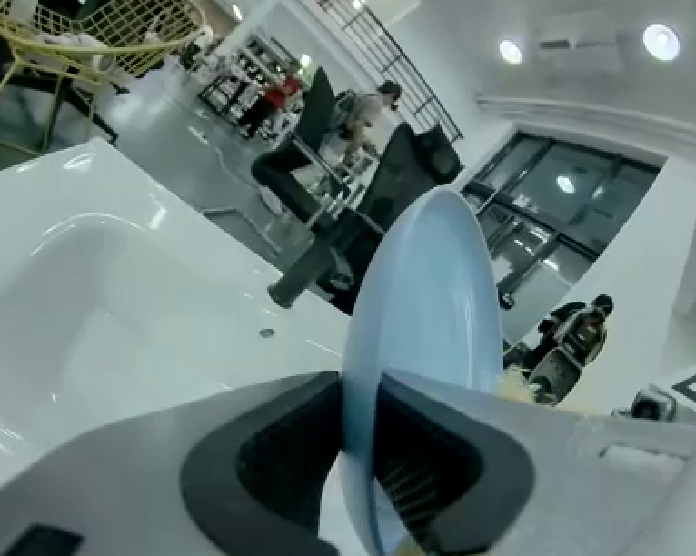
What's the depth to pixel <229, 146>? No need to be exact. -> The camera is 255cm from pixel <229, 146>.
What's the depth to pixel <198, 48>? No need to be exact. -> The camera is 338cm from pixel <198, 48>.
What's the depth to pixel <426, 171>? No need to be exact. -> The camera is 113cm from pixel <426, 171>.
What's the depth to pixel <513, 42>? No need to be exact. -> The camera is 337cm from pixel <513, 42>.
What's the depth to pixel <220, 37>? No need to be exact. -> The camera is 347cm from pixel <220, 37>.
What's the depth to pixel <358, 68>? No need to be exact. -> The camera is 415cm from pixel <358, 68>.
